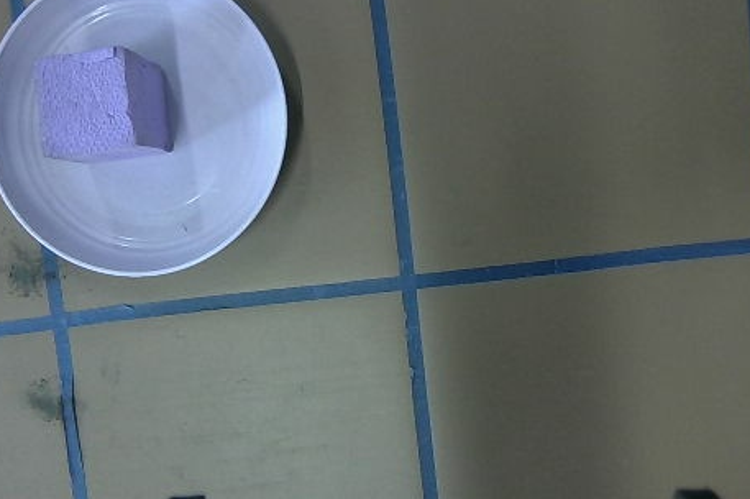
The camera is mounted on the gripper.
- Would the purple block near (100, 105) overhang the gripper more than the lavender plate near (232, 153) does?
- no
- To spot the purple block near (100, 105) near the beginning of an edge-to-edge sweep of the photo, should the sweep begin at the left or right edge?
- left
